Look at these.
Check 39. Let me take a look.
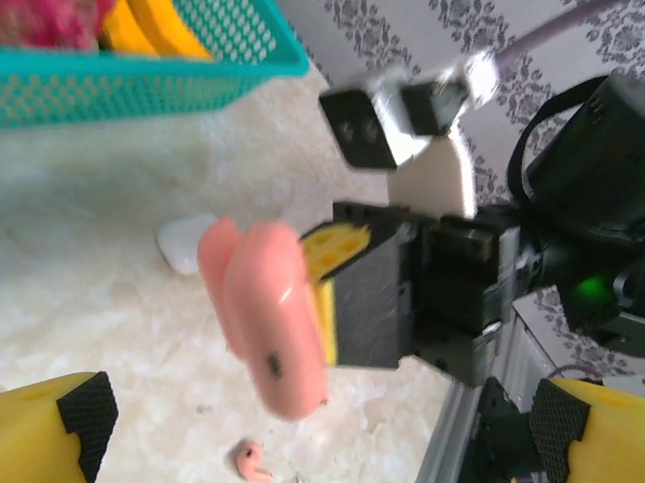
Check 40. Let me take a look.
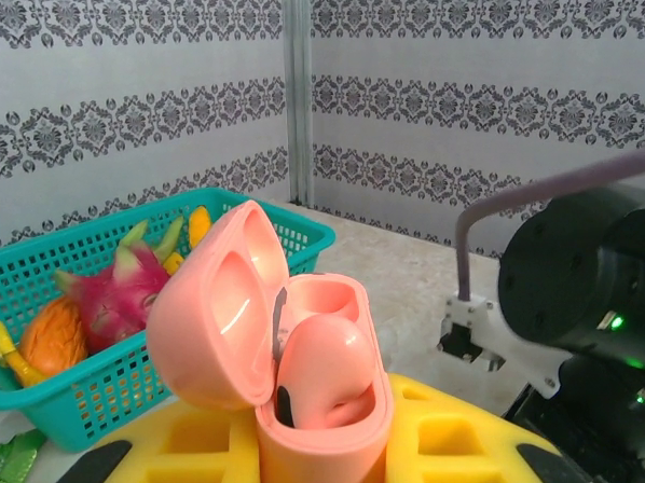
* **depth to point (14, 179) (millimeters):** 490
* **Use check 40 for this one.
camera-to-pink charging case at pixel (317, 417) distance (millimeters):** 64
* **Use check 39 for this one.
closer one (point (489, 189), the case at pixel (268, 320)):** case at pixel (268, 320)
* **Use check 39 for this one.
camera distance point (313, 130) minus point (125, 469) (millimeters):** 329
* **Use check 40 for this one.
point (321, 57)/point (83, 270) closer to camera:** point (83, 270)
